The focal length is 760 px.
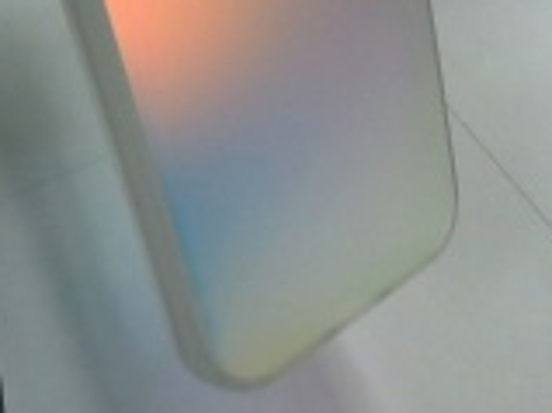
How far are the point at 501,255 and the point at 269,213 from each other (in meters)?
0.146

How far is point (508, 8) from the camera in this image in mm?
329

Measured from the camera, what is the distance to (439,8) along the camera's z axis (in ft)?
1.113

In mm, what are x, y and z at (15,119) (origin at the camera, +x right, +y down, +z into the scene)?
(-121, -40, 355)

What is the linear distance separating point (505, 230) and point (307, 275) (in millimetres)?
142

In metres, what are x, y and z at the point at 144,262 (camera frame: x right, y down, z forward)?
(-0.050, 0.021, 0.283)

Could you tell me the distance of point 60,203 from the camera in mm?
314

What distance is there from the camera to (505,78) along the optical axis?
0.998ft

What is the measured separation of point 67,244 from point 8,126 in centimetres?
8.7

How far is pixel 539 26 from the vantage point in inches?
12.57

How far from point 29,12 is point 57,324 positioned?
0.679ft

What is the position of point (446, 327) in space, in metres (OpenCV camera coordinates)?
(0.054, 0.039, 0.238)

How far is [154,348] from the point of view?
25.8cm

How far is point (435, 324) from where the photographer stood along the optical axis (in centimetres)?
24.0

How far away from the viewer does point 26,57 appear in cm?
38.5

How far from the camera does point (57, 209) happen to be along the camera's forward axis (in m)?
0.311

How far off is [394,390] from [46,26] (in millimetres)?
275
